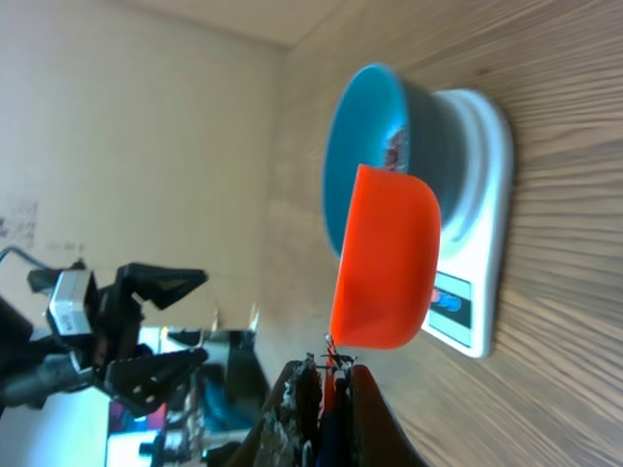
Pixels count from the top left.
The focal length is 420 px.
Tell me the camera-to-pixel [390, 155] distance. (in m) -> 0.418
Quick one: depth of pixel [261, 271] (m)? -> 1.186
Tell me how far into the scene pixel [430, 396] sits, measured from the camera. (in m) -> 0.402
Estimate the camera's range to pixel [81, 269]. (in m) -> 0.374
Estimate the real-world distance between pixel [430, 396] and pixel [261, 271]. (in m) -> 0.826
